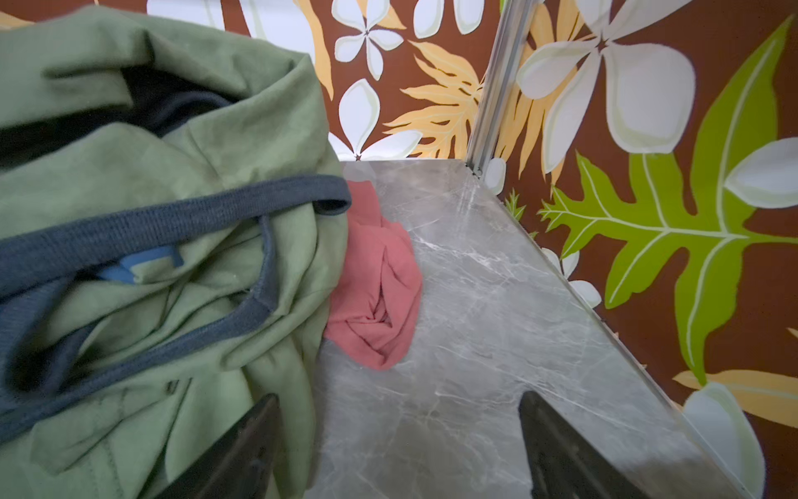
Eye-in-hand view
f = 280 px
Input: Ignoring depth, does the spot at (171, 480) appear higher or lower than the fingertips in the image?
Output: lower
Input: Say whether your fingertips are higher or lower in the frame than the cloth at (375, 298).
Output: lower
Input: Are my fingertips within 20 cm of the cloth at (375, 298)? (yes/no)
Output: yes
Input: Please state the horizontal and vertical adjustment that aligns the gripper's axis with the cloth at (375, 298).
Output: 1.7 cm left, 5.2 cm down
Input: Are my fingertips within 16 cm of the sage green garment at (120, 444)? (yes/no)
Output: yes
